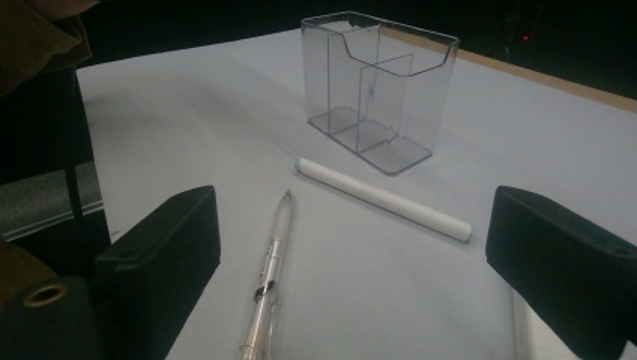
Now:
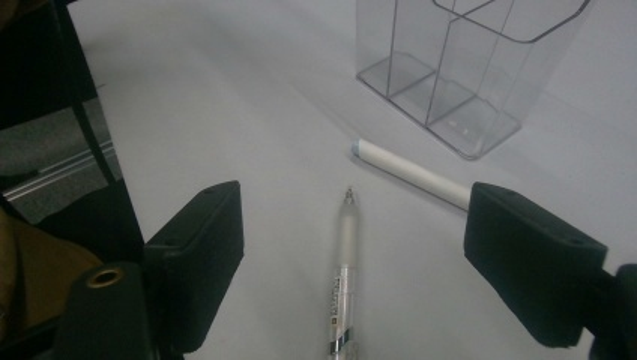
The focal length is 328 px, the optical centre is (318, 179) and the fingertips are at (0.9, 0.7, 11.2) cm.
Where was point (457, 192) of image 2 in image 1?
[374, 193]
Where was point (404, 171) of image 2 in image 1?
[333, 179]
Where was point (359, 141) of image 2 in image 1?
[300, 160]
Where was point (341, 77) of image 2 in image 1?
[295, 122]
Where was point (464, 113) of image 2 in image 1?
[387, 145]
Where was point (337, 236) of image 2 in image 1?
[274, 221]
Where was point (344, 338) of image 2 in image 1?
[267, 287]
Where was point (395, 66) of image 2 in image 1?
[333, 110]
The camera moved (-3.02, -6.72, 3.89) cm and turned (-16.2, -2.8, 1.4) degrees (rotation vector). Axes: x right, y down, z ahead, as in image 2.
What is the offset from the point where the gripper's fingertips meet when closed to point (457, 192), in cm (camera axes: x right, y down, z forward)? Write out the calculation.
Same point in image 1: (374, 193)
Lens distortion: small
Without the rotation = (374, 193) rotated by (16.2, 2.8, -1.4) degrees = (392, 97)
Shift in y = 97 - 192 = -95 px
Pixels from centre = 97 - 179 = -82 px
Depth = (focal length * move down - pixels from centre * move ahead) / shift = (328 * (-6.72) - (-82) * 3.89) / (-95) = (-2204.16 - (-318.98)) / (-95) = -1885.18 / (-95) = 19.8 cm
Right of the camera = (x - centre x) * depth / focal length = (457 - 318) * 19.8 / 328 = 8.4 cm
Down from the camera = (y - centre y) * depth / focal length = (192 - 179) * 19.8 / 328 = 0.8 cm
From the fingertips = (right, down, depth) - fingertips = (8.4, 0.8, 19.8) - (0.9, 0.7, 11.2) = (7.5, 0.1, 8.6) cm
Between the fingers? no
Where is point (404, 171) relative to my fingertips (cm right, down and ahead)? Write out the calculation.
Same point in image 1: (333, 179)
Lens distortion: small
Without the rotation = (333, 179) rotated by (16.2, 2.8, -1.4) degrees = (349, 83)
Shift in y = 83 - 171 = -88 px
Pixels from centre = 83 - 179 = -96 px
Depth = (focal length * move down - pixels from centre * move ahead) / shift = (328 * (-6.72) - (-96) * 3.89) / (-88) = (-2204.16 - (-373.44)) / (-88) = -1830.72 / (-88) = 20.8 cm
Right of the camera = (x - centre x) * depth / focal length = (404 - 318) * 20.8 / 328 = 5.5 cm
Down from the camera = (y - centre y) * depth / focal length = (171 - 179) * 20.8 / 328 = -0.5 cm
From the fingertips = (right, down, depth) - fingertips = (5.5, -0.5, 20.8) - (0.9, 0.7, 11.2) = (4.6, -1.2, 9.6) cm
Between the fingers? no
